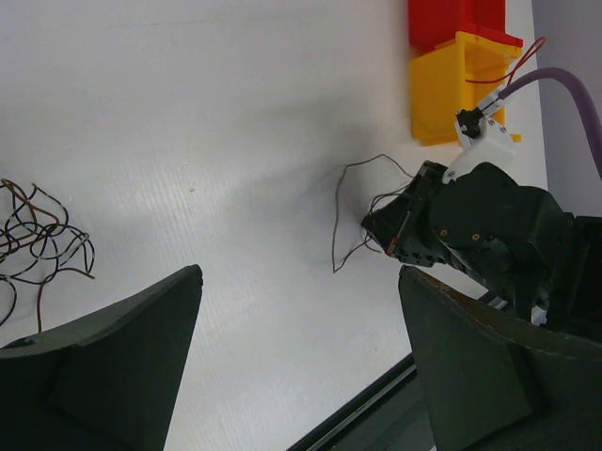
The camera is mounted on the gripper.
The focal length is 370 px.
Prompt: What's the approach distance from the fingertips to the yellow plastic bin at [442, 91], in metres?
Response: 0.322m

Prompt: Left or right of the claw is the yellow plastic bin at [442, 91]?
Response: right

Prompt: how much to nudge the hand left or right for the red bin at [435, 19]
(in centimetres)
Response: right: 15.8cm

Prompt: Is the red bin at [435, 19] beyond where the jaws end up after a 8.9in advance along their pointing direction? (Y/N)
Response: Y

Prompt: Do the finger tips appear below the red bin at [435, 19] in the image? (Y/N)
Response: Y

